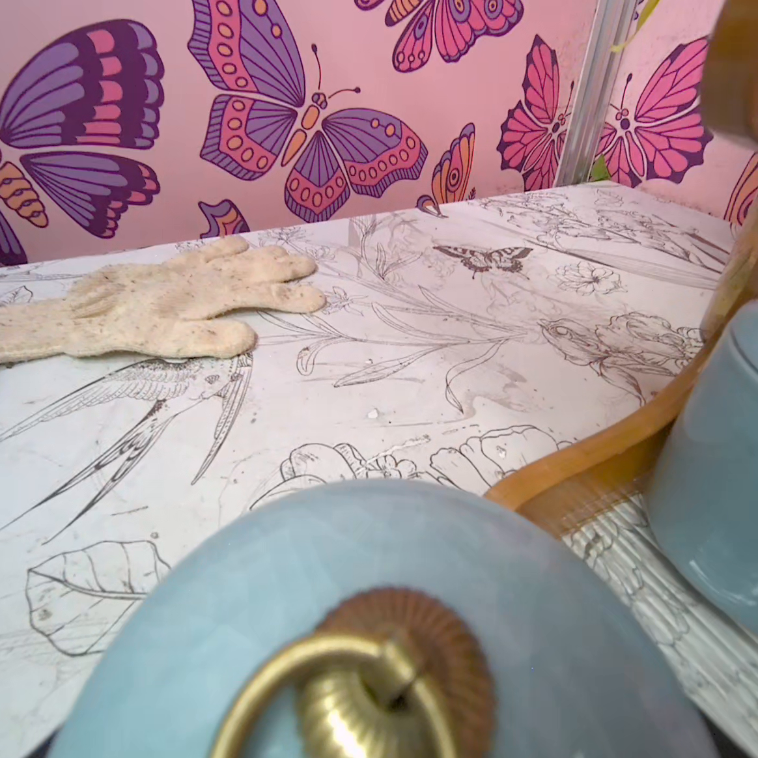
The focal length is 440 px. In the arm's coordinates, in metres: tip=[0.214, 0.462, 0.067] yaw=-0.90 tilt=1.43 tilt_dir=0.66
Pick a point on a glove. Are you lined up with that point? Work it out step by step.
Glove: pixel (147, 311)
Spot straight below the gripper: (380, 743)
Offset right in the picture ≈ -0.152 m
Offset up in the picture ≈ 0.205 m
Picture right, in the arm's axes = (cos(yaw), sin(yaw)) = (cos(-0.90), sin(-0.90)) = (0.622, -0.783)
Picture up, in the arm's axes = (-sin(yaw), cos(yaw)) = (0.783, 0.622)
Move = offset right × picture right + offset up × picture up = -0.152 × (0.622, -0.783) + 0.205 × (0.783, 0.622) = (0.066, 0.247) m
Target = tip + move = (0.214, 0.462) + (0.066, 0.247) = (0.280, 0.709) m
Distance to move = √(0.066² + 0.247²) = 0.256 m
Lined up (within 0.02 m)? 0.256 ≥ 0.02, so no
